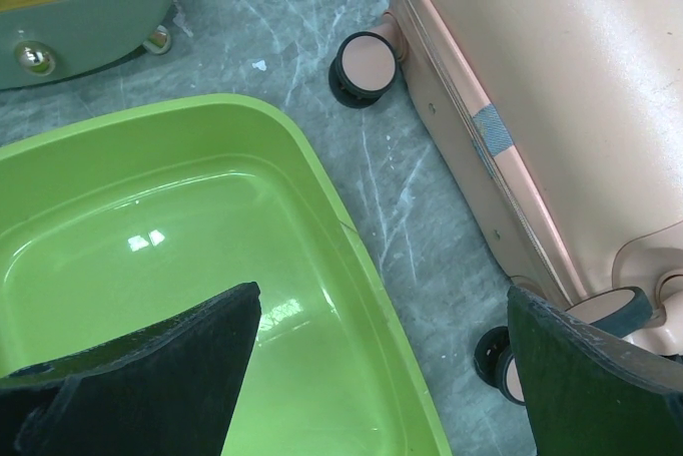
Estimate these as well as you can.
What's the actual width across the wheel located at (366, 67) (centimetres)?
5.2 cm
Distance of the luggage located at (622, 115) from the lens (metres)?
Roughly 0.222 m.
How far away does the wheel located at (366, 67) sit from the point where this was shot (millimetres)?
I'd estimate 369 mm.
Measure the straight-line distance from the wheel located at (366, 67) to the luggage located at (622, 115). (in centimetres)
Around 22.2 cm.
